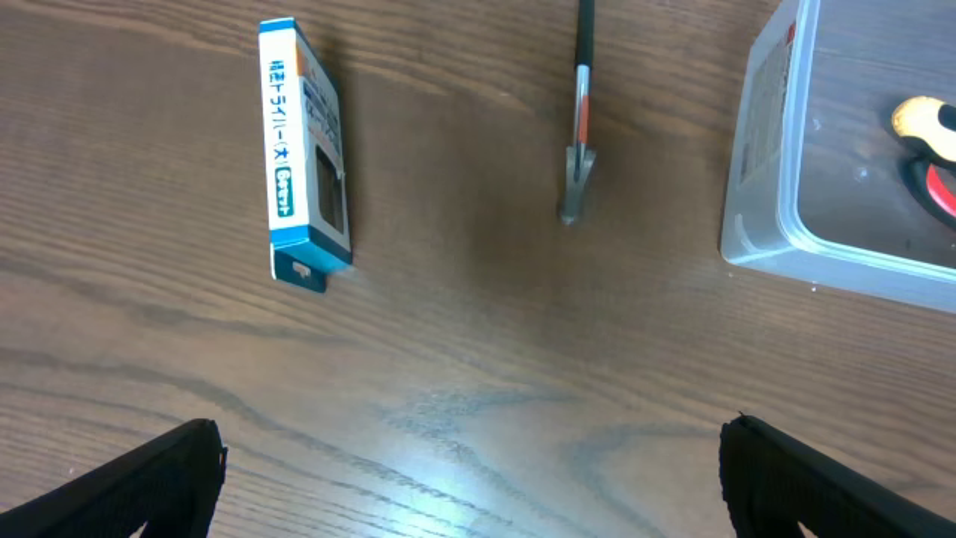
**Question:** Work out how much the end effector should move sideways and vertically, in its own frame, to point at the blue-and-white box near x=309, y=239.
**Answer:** 8.8 cm left, then 2.4 cm down

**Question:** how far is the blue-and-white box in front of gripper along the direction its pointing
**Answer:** 16.0 cm

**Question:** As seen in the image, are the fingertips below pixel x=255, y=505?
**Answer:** no

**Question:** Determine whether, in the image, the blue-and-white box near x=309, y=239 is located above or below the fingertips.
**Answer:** above

